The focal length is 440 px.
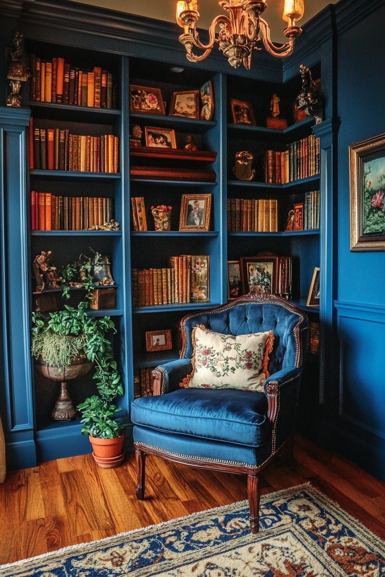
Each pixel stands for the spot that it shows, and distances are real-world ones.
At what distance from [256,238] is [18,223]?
5.85ft

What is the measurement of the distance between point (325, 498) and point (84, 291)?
192 cm

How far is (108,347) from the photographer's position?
2.73 meters

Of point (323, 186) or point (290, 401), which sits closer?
point (290, 401)

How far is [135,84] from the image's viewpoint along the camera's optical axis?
3115 mm

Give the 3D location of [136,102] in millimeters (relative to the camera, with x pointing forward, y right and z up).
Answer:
(2947, -373, 1244)

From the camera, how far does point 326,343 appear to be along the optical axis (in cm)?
285

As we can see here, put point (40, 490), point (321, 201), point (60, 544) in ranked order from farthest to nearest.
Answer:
1. point (321, 201)
2. point (40, 490)
3. point (60, 544)

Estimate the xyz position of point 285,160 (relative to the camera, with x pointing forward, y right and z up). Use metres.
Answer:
(3.28, 0.69, 0.95)

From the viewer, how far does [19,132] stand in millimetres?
2525

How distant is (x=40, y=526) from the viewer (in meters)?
2.09

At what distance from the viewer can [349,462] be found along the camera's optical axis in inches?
106

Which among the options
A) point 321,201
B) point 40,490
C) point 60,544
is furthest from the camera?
point 321,201

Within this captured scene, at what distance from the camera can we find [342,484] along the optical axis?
2.42m

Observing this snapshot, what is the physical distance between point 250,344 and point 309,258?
117cm

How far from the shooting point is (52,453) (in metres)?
2.77

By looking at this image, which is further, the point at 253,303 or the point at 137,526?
the point at 253,303

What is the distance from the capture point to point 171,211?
10.3 feet

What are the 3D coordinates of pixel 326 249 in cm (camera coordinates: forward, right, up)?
(281, 86, 25)

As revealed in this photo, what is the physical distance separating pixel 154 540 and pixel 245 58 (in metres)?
2.05

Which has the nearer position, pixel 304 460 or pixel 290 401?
pixel 290 401

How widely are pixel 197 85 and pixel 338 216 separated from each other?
4.80ft

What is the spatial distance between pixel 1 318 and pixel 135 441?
3.50 ft
